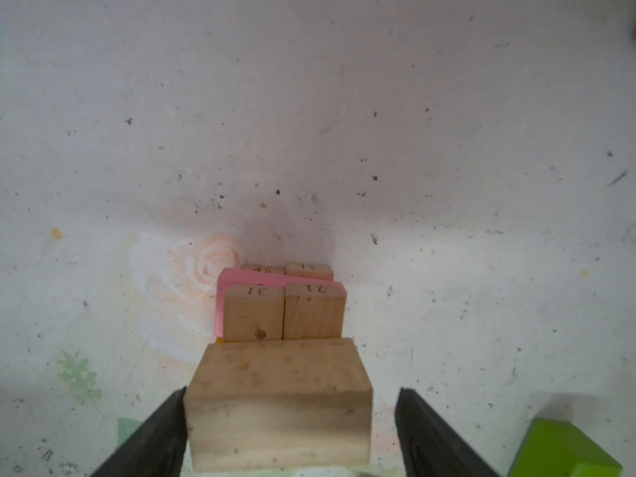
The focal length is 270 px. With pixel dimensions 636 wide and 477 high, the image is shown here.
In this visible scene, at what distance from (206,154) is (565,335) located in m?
0.234

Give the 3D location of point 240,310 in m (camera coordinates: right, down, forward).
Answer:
(-0.032, 0.027, 0.104)

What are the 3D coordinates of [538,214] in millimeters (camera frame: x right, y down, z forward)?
(120, -12, 161)

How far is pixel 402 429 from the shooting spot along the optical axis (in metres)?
0.088

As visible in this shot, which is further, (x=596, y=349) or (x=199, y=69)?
(x=596, y=349)

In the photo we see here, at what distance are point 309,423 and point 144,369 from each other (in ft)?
0.409

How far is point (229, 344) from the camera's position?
0.103 metres

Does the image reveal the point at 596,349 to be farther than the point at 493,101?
Yes

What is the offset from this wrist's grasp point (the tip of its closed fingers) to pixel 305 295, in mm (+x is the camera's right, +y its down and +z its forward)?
(4, -33, 16)

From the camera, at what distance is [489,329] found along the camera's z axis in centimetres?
17.1

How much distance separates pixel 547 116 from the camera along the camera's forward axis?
15.1 centimetres

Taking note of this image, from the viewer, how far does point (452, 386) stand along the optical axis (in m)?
0.177

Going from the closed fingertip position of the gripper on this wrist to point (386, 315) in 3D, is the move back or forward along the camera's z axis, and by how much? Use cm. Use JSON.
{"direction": "forward", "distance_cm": 7.1}

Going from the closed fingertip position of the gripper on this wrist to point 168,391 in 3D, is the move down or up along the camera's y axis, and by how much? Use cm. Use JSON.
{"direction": "down", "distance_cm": 3.4}

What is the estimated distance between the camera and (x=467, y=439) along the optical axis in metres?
0.187

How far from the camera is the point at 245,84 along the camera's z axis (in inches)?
5.12

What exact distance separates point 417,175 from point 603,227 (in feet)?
0.366

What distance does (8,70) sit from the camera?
11.6cm

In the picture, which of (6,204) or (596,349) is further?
(596,349)

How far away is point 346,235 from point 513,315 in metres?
0.114

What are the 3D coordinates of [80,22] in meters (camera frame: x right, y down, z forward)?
(-0.108, -0.092, 0.117)

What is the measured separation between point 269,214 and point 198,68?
7.3cm

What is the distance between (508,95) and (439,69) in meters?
0.038

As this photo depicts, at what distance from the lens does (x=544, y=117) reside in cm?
15.1

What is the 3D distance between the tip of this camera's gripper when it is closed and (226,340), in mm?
35
